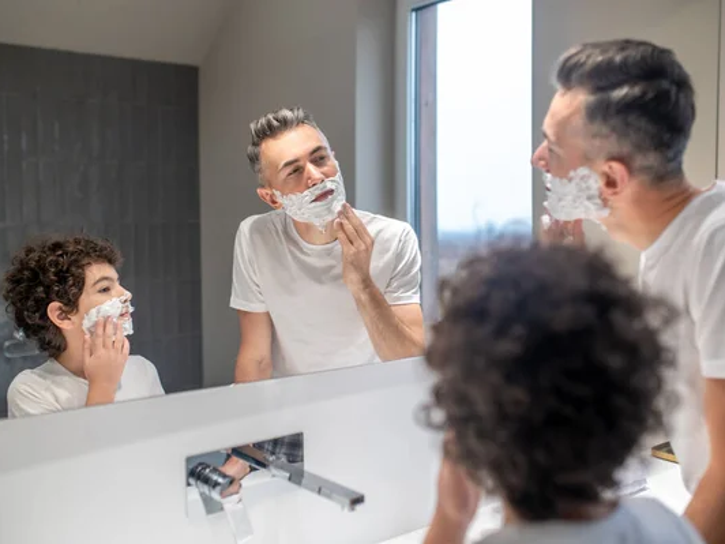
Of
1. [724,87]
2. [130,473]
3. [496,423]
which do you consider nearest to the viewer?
[496,423]

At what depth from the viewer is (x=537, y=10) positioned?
1.41m

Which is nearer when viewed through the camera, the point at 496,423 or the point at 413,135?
the point at 496,423

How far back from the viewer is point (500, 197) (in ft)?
4.66

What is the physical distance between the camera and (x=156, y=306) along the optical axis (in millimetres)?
1064

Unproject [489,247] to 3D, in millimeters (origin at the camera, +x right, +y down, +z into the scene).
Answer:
(121, -23, 744)

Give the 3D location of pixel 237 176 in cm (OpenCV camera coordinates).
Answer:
(-18, -14, 112)

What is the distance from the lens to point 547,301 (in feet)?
2.14

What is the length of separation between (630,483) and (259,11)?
1.01 m

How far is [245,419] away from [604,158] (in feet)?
2.13

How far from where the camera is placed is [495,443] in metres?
0.65

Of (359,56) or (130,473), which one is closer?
(130,473)

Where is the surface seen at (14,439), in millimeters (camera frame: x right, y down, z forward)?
(-425, 205, 948)

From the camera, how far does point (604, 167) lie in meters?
1.14

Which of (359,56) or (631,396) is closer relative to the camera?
(631,396)

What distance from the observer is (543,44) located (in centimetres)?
138

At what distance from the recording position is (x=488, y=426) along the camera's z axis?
653 millimetres

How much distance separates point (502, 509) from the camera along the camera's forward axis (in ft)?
2.42

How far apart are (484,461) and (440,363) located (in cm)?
9

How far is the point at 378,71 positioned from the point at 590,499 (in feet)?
2.70

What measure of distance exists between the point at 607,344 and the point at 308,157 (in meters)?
0.66

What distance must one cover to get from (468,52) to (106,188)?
703mm

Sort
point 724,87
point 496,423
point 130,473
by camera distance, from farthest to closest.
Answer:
point 724,87, point 130,473, point 496,423
